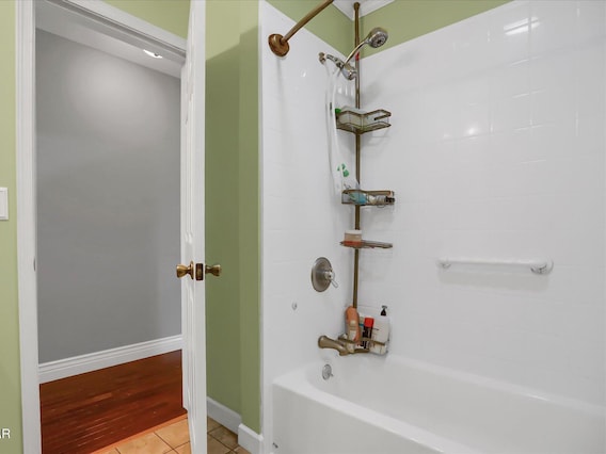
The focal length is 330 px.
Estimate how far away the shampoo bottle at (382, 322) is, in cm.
184.6
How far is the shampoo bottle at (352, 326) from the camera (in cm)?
187.9
